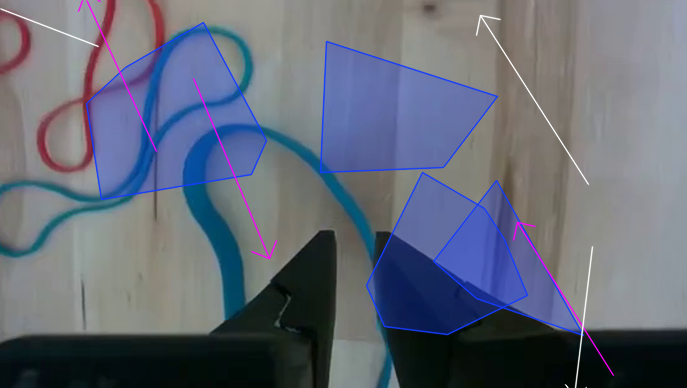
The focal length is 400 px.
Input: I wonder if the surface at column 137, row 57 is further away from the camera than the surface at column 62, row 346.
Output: yes
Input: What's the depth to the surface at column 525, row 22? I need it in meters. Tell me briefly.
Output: Close to 0.137 m.
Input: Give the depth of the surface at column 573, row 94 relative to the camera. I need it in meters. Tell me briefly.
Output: 0.137 m from the camera.
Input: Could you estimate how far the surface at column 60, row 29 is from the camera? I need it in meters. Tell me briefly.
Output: Around 0.154 m.
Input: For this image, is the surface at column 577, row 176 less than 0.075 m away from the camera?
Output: no
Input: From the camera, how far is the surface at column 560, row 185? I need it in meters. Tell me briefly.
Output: Depth: 0.141 m.
